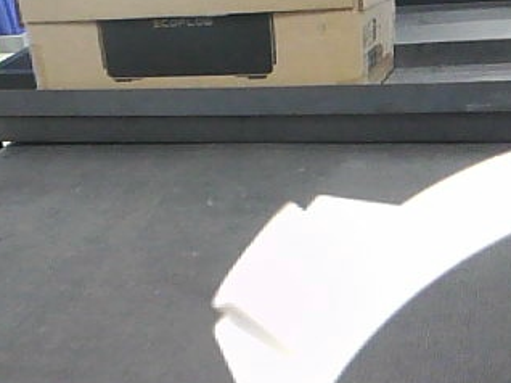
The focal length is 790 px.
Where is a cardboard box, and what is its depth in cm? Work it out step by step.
Pixel: (119, 10)
Endpoints: (21, 12), (392, 12)
Apparent span = 392 - 21 = 371 px
Actual span ≈ 49.5 cm
Depth = focal length × actual span / apparent span = 790 × 49.5 / 371 = 105.4 cm
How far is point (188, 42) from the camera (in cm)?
102.4
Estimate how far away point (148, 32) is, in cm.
103.3
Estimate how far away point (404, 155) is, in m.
0.96
